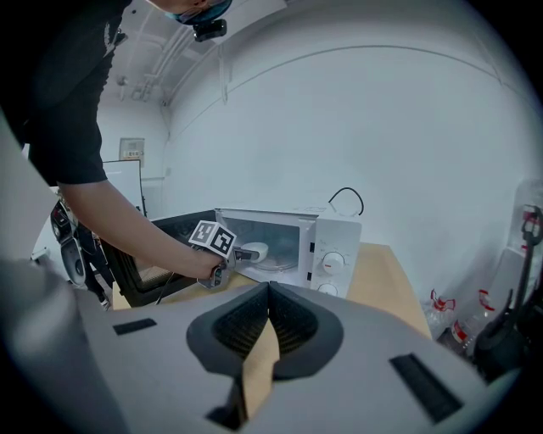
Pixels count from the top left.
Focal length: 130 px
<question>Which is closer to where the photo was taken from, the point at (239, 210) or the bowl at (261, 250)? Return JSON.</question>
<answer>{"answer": "point at (239, 210)"}</answer>
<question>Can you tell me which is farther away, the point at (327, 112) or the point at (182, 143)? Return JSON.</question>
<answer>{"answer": "point at (182, 143)"}</answer>
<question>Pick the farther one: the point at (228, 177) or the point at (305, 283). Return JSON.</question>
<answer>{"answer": "point at (228, 177)"}</answer>
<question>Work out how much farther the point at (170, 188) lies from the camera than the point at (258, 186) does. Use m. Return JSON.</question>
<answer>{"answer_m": 0.911}</answer>
